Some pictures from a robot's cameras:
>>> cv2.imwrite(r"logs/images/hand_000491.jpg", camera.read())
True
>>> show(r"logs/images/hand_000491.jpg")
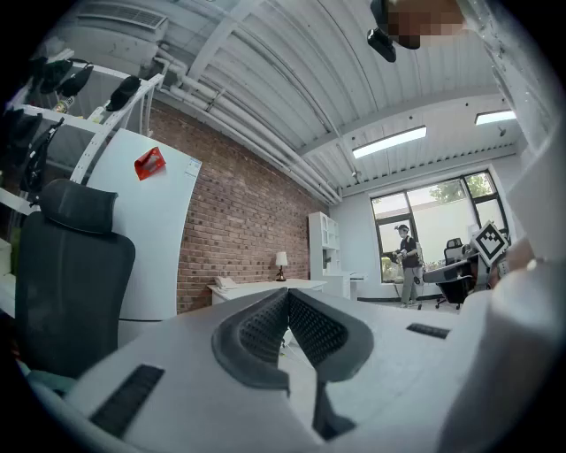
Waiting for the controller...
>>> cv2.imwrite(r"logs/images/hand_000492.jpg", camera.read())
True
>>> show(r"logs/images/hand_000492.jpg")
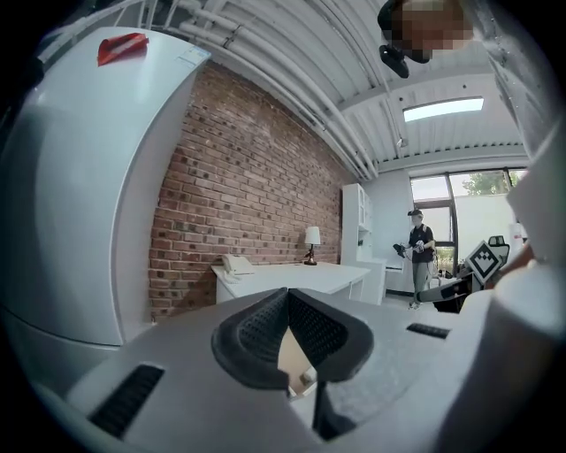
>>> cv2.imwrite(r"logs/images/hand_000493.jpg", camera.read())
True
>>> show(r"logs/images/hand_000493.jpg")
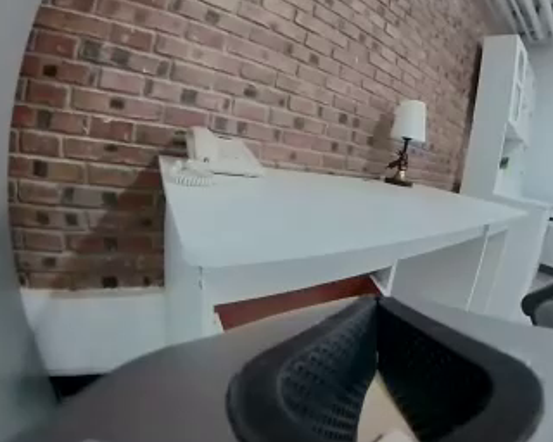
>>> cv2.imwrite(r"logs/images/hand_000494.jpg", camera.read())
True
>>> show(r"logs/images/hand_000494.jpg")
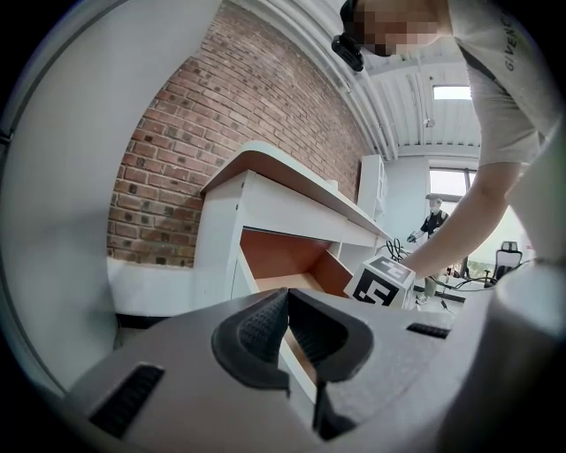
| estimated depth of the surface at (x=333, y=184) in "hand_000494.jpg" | 103 cm |
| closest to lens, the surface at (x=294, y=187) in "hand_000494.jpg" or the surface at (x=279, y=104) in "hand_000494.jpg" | The surface at (x=294, y=187) in "hand_000494.jpg" |
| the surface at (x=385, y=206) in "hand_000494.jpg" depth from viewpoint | 204 cm |
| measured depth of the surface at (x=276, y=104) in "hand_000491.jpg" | 139 cm |
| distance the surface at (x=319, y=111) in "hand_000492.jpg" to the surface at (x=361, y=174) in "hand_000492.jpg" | 182 cm |
